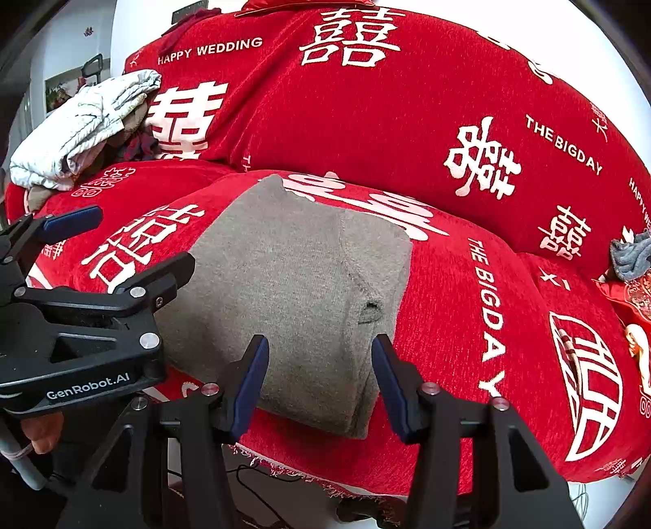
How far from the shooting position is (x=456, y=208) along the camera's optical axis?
19.92 inches

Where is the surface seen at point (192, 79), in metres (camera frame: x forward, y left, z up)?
(0.540, 0.411, 0.639)

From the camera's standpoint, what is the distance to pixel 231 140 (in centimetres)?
59.0

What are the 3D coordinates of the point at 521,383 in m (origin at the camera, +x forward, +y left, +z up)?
(0.186, -0.218, -0.114)

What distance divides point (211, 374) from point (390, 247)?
20.4cm

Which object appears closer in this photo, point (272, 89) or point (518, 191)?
point (518, 191)

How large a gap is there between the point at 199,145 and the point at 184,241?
0.503 m

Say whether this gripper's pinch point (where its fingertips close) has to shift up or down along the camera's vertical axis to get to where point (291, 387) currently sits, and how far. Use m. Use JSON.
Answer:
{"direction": "down", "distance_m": 0.041}

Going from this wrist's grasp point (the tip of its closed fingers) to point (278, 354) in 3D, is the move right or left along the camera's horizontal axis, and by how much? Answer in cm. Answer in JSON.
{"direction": "left", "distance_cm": 3.1}

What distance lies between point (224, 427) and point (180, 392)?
21.4 cm

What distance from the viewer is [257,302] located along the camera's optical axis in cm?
19.2

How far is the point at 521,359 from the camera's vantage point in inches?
8.12

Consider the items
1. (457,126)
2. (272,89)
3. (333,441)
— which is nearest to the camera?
(333,441)

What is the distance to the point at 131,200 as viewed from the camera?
410mm

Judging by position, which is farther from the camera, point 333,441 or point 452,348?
point 452,348

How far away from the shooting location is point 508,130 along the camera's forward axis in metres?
0.378

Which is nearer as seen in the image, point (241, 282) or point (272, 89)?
point (241, 282)

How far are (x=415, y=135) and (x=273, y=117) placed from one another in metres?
0.340

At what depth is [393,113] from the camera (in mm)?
443

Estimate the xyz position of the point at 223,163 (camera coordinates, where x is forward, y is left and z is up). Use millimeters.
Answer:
(636, 278, 330)

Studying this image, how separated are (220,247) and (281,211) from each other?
95 mm

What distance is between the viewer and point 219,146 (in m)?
0.597

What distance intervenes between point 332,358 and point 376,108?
1.705 feet

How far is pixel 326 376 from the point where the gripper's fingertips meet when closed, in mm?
51

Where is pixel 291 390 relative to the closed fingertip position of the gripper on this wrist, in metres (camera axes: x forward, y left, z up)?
(0.035, 0.021, -0.043)

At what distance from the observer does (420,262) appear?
0.312 m

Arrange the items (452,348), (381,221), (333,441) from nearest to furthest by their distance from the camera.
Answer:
(333,441) → (452,348) → (381,221)
